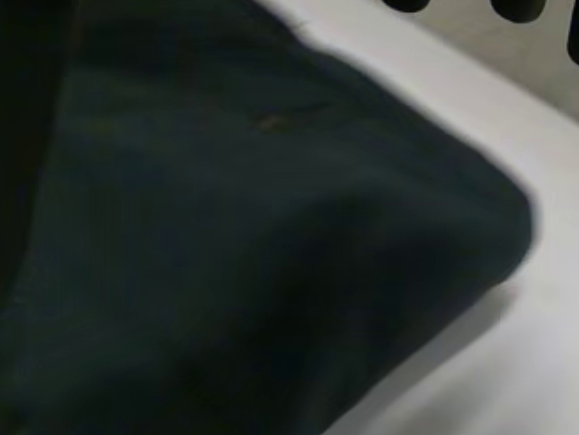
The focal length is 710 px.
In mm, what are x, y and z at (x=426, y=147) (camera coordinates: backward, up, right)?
(-300, 30, 59)

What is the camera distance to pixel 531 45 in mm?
691

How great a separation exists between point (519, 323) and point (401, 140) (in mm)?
104

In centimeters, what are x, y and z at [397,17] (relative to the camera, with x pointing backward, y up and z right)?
(-77.9, 21.8, 11.9)

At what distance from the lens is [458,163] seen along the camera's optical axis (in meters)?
0.297

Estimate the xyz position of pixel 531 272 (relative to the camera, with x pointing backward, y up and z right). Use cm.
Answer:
(-36.6, -2.9, 13.0)

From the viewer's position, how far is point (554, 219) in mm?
439

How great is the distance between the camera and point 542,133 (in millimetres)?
593

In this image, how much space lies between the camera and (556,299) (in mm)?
350

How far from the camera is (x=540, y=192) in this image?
0.469 meters

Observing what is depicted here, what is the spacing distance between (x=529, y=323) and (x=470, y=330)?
0.039 m

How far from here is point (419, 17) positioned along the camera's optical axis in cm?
77.0

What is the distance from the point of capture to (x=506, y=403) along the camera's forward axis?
26.7 centimetres

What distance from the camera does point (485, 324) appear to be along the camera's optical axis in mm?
310
